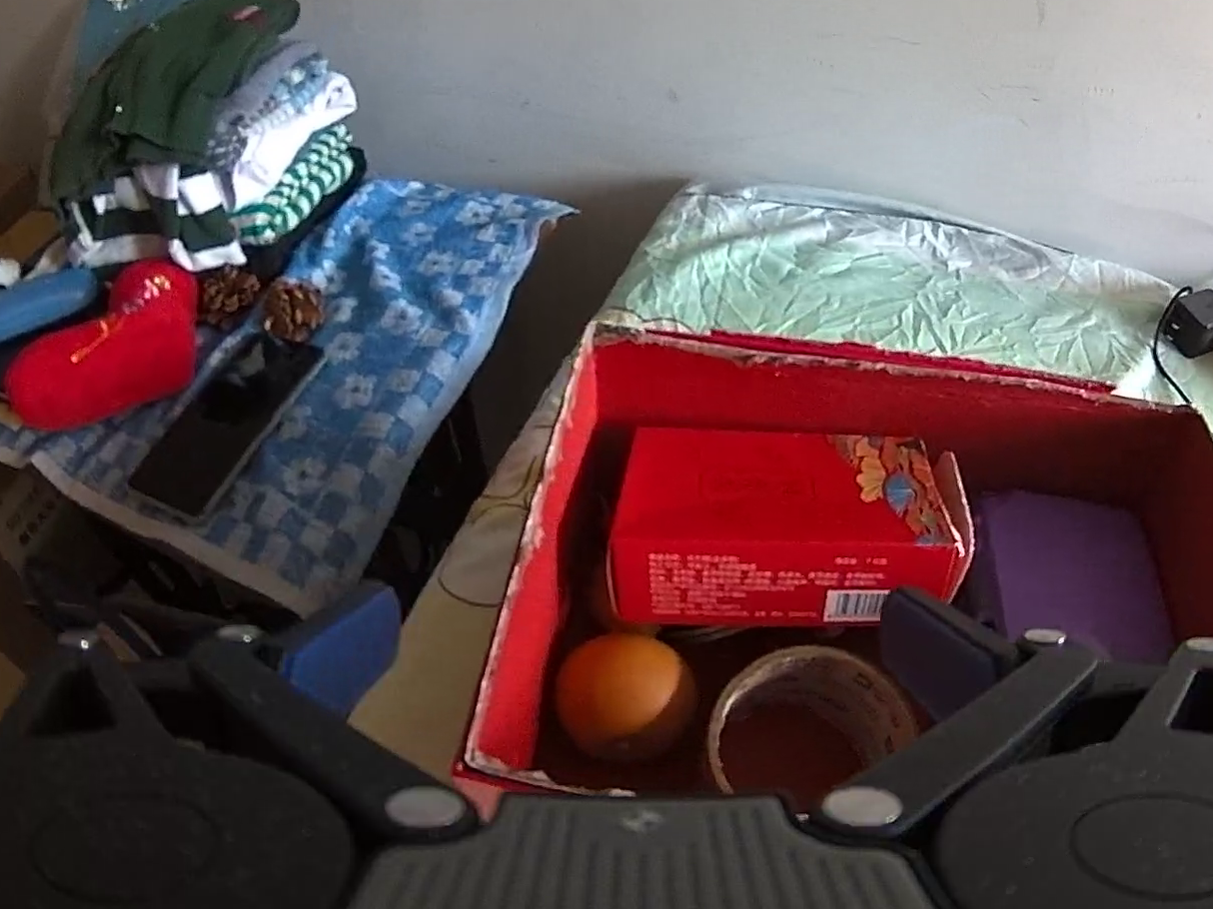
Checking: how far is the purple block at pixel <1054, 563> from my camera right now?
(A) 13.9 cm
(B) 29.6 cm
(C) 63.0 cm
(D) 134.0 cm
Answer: (B) 29.6 cm
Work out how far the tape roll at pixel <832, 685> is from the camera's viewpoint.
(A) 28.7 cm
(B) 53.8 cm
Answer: (A) 28.7 cm
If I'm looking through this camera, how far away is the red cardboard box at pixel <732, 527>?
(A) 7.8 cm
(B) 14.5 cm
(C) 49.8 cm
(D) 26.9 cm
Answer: (D) 26.9 cm
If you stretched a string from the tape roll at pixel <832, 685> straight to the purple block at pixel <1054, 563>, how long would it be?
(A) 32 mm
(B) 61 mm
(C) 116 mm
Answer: (C) 116 mm
